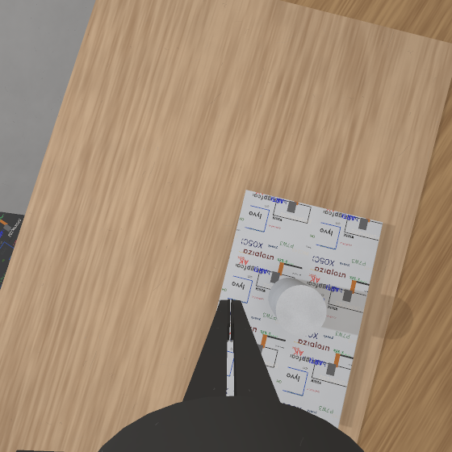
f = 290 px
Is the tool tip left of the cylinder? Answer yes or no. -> yes
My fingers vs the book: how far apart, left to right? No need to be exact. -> right by 96 mm
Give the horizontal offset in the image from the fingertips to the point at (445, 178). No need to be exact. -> right by 247 mm
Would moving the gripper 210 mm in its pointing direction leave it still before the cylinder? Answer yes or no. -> no
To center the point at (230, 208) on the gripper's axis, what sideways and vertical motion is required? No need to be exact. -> right by 1 mm and up by 29 mm
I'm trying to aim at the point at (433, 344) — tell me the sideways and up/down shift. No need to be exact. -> right by 225 mm and down by 117 mm
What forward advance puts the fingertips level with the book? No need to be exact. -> around 168 mm
